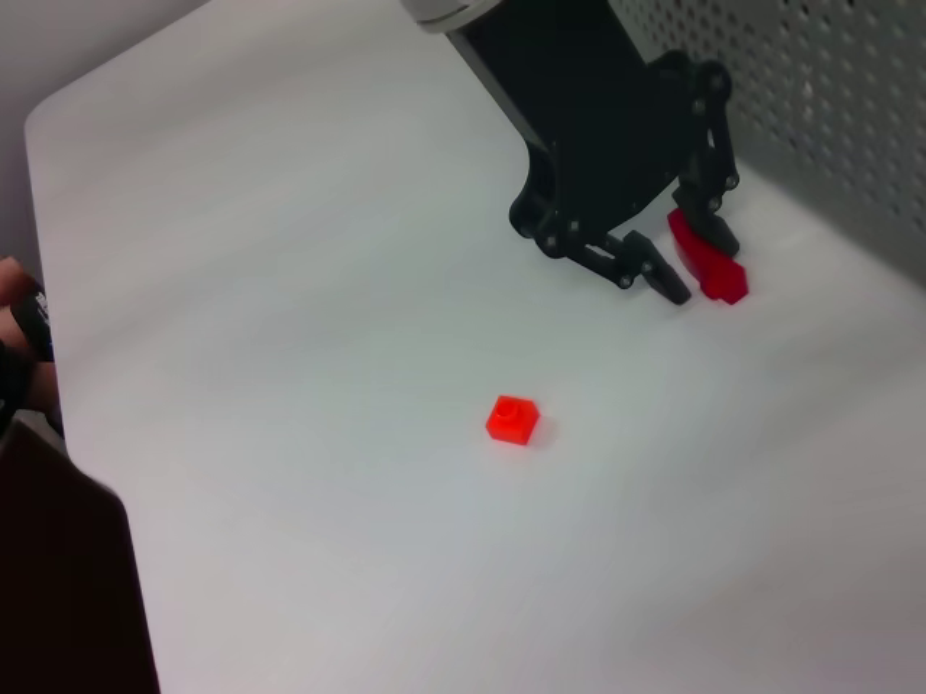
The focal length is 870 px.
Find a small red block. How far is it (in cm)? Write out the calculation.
Location: (515, 415)
Edges: (491, 415), (535, 425)
Size in the image = √((535 − 491)² + (425 − 415)²) = 45 px
True size ≈ 1.8 cm
Distance = focal length × true size / size in the image = 870 × 1.8 / 45 = 34.8 cm
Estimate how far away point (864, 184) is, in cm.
31.3
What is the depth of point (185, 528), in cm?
38.3
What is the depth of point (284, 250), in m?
0.476
